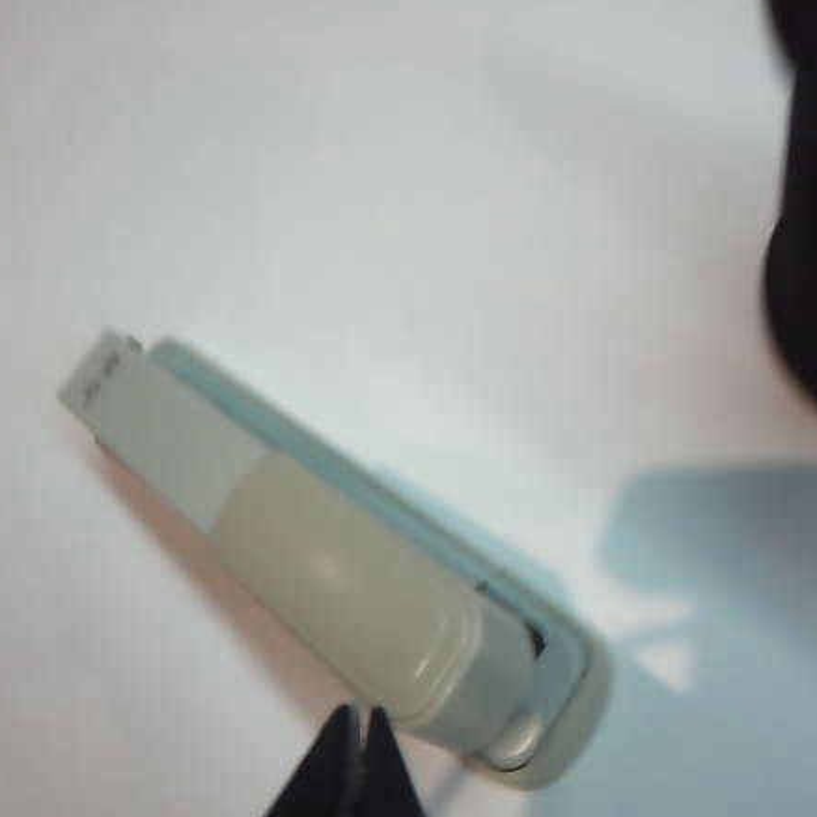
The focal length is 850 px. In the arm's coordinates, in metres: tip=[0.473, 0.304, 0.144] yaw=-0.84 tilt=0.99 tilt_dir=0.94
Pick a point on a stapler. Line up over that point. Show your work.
Stapler: at (476, 668)
Going straight down, the gripper lands at: (551, 747)
Error right in the image ≈ -0.003 m
Error up in the image ≈ 0.011 m
Image right, in the arm's axes = (cos(yaw), sin(yaw)) = (cos(-0.84), sin(-0.84)) = (0.667, -0.745)
Image up, in the arm's axes = (-sin(yaw), cos(yaw)) = (0.745, 0.667)
Move = error right × image right + error up × image up = -0.003 × (0.667, -0.745) + 0.011 × (0.745, 0.667) = (0.006, 0.010) m
Goal = tip + move = (0.473, 0.304) + (0.006, 0.010) = (0.479, 0.314) m
Length of the move = √(0.006² + 0.010²) = 0.012 m
Lined up before the move (within 0.02 m)? 0.012 < 0.02, so yes
